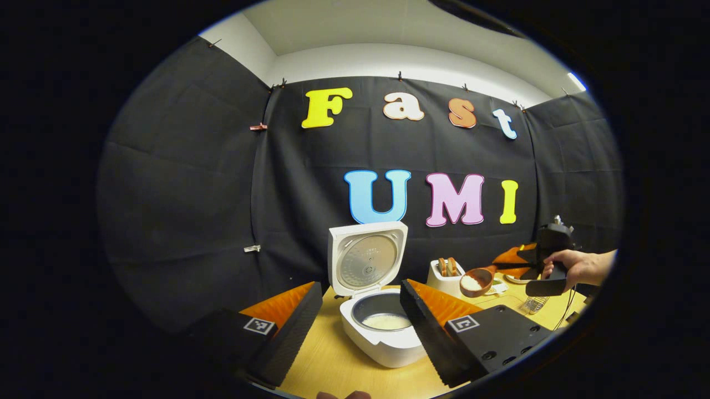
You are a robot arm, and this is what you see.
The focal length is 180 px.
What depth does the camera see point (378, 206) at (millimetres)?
862 millimetres
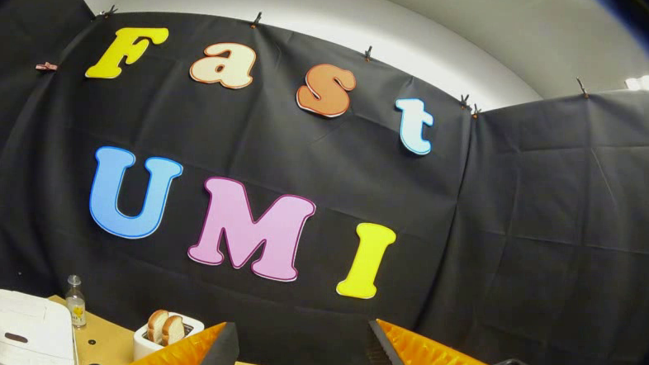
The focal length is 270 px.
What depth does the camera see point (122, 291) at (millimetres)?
632 millimetres
